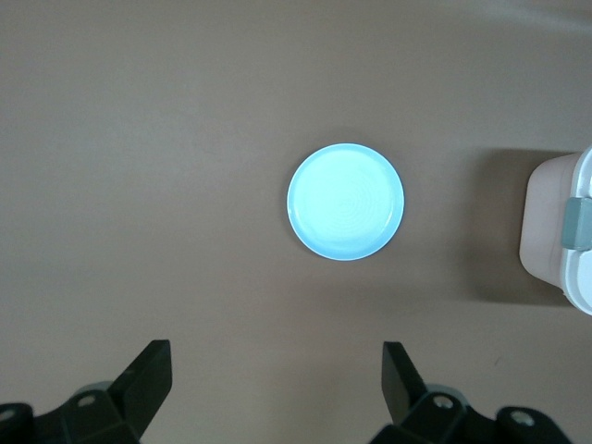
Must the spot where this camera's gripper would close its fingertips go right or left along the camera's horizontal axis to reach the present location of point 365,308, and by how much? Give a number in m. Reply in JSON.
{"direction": "right", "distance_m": 0.123}

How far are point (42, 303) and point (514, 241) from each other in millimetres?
801

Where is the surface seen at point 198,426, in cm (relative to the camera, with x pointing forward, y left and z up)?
(62.2, 17.6, -35.1)

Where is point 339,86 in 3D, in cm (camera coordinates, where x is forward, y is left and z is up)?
(57.0, -6.4, 22.2)

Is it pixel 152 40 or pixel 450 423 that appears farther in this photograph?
pixel 152 40

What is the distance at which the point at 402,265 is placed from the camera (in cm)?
59.9

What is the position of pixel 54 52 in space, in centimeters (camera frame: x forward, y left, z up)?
(56.0, 38.6, 27.4)

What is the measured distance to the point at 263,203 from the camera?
0.586 metres

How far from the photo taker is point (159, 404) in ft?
0.449

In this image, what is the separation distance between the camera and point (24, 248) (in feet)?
1.932

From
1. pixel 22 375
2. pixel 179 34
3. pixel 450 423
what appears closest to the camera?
pixel 450 423

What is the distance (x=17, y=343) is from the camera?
60.3cm

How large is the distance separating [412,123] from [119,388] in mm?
565

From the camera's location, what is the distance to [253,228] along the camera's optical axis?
23.23 inches

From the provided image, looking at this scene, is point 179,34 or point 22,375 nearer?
point 179,34

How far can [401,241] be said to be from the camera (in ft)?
1.953

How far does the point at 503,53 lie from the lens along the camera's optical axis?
0.568m

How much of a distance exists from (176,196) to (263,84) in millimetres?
228

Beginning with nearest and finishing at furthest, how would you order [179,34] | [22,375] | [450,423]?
[450,423], [179,34], [22,375]

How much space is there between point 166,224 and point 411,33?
19.62 inches

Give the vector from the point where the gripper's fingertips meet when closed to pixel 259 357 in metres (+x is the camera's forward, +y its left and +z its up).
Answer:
(0.447, 0.057, -0.163)

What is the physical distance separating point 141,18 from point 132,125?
0.166 metres

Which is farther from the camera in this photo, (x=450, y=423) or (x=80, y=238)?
(x=80, y=238)

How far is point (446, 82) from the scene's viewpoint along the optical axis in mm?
572

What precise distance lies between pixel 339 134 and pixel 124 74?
354mm

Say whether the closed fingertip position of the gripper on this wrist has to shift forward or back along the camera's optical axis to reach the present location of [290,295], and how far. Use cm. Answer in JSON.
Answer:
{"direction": "forward", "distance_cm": 43.7}

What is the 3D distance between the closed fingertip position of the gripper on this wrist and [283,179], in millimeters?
441
